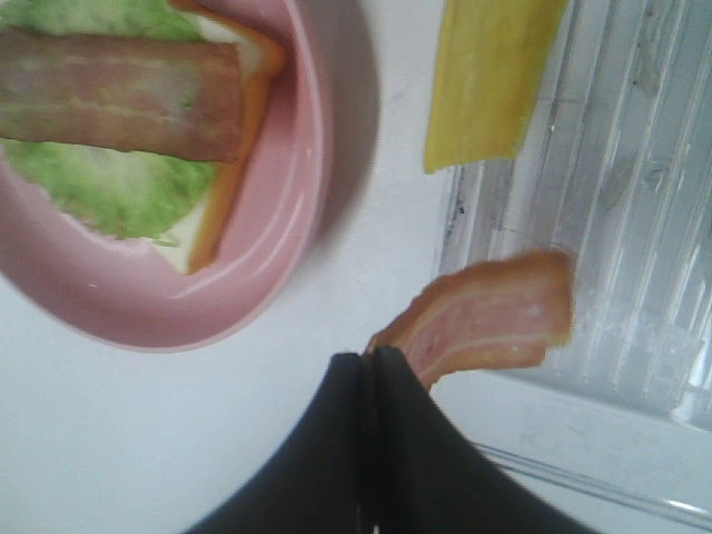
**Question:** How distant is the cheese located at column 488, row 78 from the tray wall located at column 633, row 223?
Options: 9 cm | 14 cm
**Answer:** 9 cm

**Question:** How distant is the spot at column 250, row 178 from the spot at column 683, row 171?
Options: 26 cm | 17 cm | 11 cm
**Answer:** 17 cm

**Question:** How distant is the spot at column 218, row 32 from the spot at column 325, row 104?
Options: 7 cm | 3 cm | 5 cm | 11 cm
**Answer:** 5 cm

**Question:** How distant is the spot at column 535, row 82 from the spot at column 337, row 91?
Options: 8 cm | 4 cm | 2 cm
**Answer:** 8 cm

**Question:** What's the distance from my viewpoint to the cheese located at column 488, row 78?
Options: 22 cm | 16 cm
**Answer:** 16 cm

